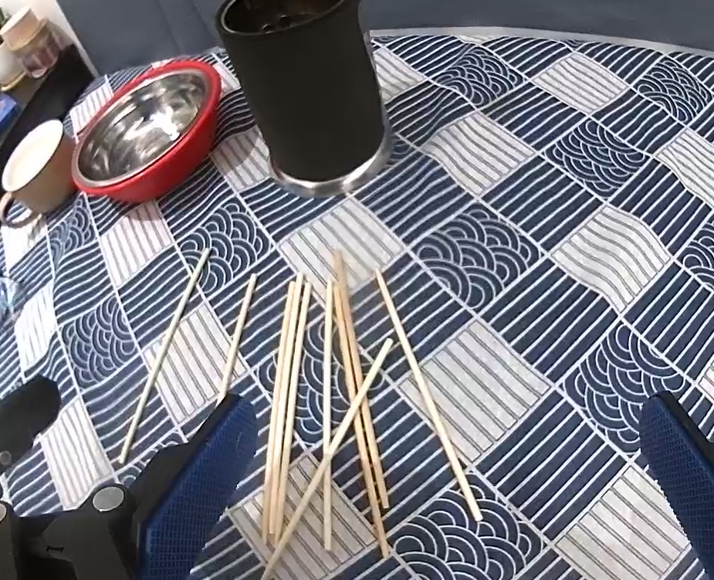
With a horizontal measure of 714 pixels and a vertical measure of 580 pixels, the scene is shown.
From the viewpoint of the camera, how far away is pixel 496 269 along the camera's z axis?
13.30 inches

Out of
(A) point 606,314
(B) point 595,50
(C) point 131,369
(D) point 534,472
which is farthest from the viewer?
(B) point 595,50

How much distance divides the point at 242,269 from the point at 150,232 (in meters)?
0.120

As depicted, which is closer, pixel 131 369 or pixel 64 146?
pixel 131 369

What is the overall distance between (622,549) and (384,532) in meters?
0.153

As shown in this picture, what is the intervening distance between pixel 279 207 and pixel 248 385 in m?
0.157

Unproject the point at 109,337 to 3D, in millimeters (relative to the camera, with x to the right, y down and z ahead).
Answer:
(-226, 44, 387)

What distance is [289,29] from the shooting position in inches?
10.49

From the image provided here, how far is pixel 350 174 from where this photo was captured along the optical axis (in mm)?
395

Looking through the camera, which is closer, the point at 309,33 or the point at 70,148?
the point at 309,33

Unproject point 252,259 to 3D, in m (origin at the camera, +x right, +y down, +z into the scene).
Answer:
(-0.088, -0.024, 0.389)

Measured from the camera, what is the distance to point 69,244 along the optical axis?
442 millimetres

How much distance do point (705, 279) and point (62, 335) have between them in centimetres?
56.7

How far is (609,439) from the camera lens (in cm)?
26.8

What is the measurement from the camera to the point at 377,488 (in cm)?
28.8

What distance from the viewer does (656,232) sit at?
317mm

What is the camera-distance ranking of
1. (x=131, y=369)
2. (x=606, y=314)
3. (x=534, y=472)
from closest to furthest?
1. (x=534, y=472)
2. (x=606, y=314)
3. (x=131, y=369)

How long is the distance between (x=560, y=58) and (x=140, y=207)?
466mm

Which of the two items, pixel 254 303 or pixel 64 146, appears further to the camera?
pixel 64 146

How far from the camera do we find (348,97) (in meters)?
0.332

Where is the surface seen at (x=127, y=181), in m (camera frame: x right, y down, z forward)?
(-0.208, -0.092, 0.381)

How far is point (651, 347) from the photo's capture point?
0.938 feet

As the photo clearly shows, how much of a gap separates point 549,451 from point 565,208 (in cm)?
19.3
